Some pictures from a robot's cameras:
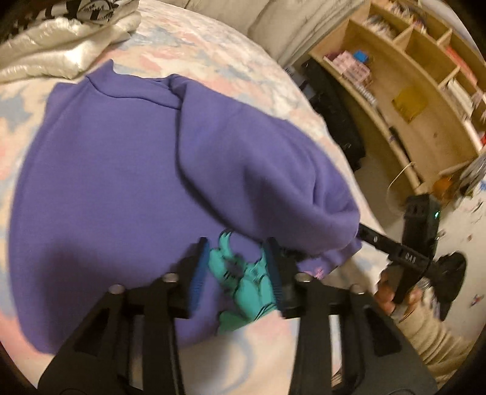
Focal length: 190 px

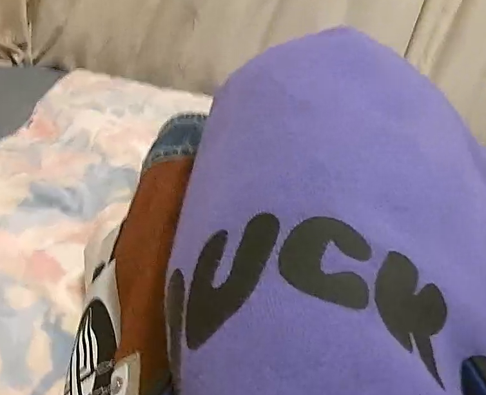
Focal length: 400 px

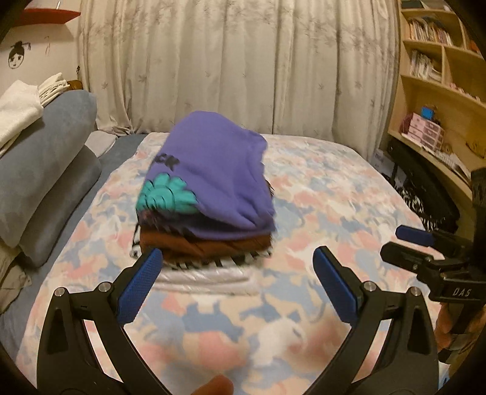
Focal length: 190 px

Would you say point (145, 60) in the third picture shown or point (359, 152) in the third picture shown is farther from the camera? The more distant is point (359, 152) in the third picture shown.
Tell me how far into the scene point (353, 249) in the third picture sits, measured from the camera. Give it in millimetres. I'd say 561 mm.
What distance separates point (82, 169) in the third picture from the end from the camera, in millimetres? Looks like 113 mm.
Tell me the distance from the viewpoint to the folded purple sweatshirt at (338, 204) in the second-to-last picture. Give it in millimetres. About 107 mm from the camera.
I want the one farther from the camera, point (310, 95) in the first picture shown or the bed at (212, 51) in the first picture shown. That would be point (310, 95) in the first picture shown.
